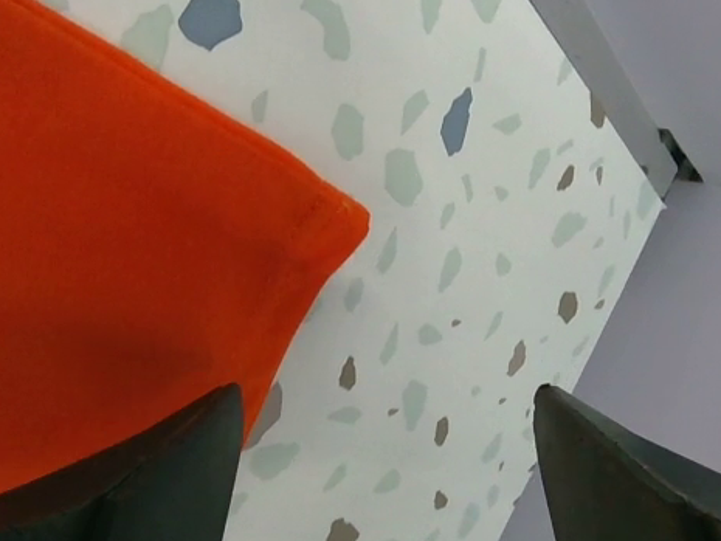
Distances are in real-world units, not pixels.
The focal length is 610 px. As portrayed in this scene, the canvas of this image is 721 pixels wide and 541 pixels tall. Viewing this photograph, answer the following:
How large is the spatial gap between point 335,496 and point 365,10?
162 millimetres

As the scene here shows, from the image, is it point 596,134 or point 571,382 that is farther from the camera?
point 571,382

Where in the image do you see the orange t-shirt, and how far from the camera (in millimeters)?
[70,247], 137 millimeters

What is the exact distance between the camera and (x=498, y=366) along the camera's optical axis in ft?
0.861

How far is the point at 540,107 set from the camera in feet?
0.756

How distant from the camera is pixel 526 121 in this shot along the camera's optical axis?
0.228 metres

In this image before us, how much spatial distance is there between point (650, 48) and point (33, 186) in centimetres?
25.1

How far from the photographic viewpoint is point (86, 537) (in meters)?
0.071

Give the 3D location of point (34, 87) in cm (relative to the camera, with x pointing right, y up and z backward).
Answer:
(-6.4, 3.6, -12.6)

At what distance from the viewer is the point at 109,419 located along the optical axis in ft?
0.505

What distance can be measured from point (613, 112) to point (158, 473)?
0.246 meters

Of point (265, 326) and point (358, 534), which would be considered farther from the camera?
point (358, 534)

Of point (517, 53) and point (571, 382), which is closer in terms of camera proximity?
point (517, 53)

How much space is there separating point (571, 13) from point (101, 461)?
219mm

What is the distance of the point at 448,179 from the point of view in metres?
0.210

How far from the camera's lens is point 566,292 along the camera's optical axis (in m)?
0.281

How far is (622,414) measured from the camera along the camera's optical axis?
1.140 ft

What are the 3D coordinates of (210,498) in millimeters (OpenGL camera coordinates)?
(-29, -45, -117)
